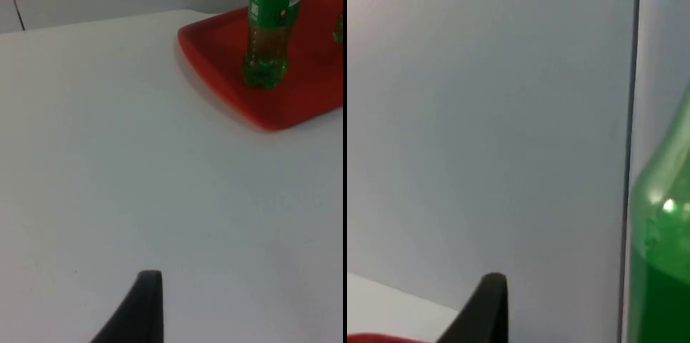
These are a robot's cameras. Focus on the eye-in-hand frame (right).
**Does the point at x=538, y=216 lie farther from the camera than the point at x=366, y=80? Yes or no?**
no

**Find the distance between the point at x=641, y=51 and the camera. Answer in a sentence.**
Looking through the camera, the point at x=641, y=51 is about 10 inches away.

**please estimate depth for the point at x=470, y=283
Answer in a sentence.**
The distance from the camera to the point at x=470, y=283 comes out to 14 inches.

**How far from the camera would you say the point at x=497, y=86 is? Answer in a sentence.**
The estimated depth of the point at x=497, y=86 from the camera is 12 inches.

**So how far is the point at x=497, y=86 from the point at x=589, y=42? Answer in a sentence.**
The distance from the point at x=497, y=86 to the point at x=589, y=42 is 3 inches.

